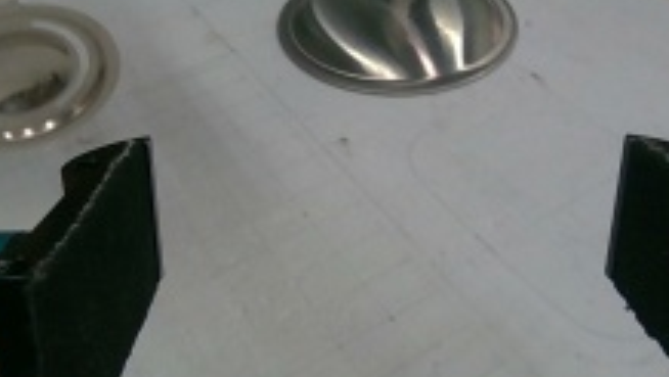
Of the surface at (541, 234) and the surface at (489, 65), the camera is closer to the surface at (541, 234).
The camera depth at the surface at (216, 139) is 0.35m.
The photo places the surface at (443, 200) at a depth of 0.31m.
Between the surface at (645, 167) and the surface at (529, 102), the one closer to the camera is the surface at (645, 167).
Going straight from the surface at (645, 167) to the surface at (216, 139) covers 0.28m.
Seen from the camera, the surface at (535, 203) lies at a depth of 0.31m.
